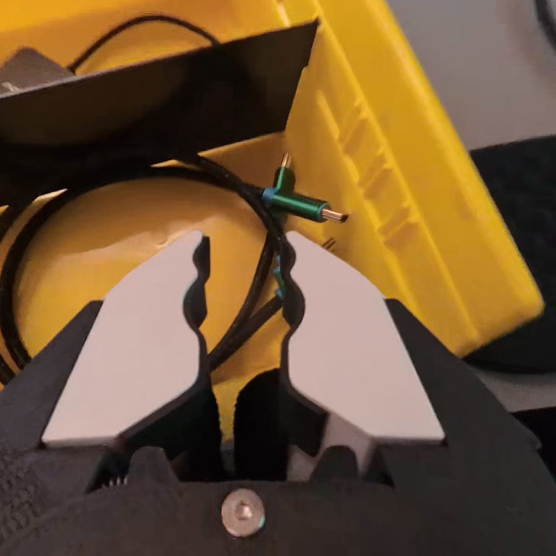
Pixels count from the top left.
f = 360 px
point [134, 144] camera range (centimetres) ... 18.3
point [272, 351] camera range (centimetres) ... 19.6
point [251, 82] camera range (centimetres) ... 17.0
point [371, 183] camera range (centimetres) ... 15.2
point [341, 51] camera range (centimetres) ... 14.6
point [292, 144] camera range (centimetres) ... 21.5
